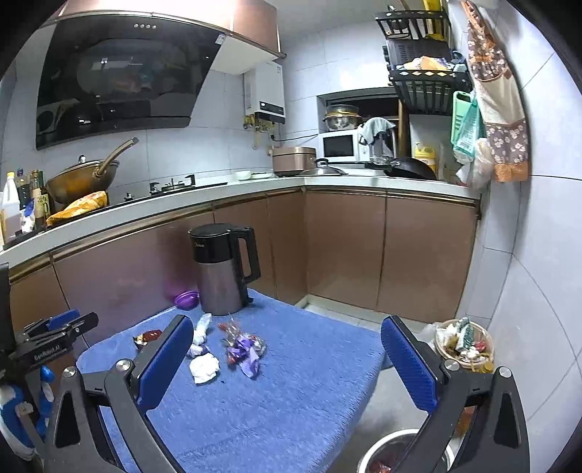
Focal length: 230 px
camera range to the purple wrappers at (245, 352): 405 millimetres
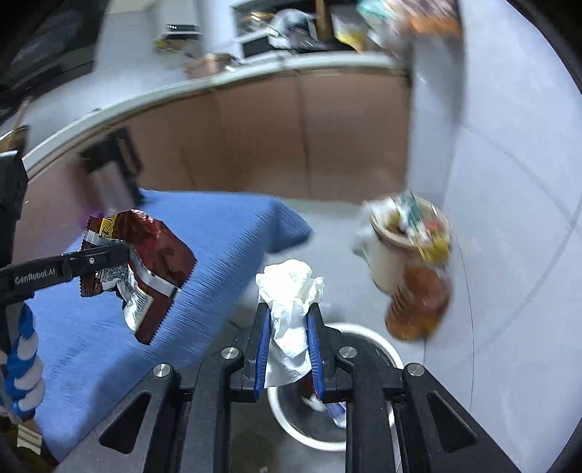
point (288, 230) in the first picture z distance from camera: 1132 millimetres
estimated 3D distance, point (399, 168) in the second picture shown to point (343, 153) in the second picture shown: 254 millimetres
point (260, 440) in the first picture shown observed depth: 233 millimetres
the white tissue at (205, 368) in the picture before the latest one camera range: 363 millimetres
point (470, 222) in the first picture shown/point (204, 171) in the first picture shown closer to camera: Point (470, 222) in the first picture shown
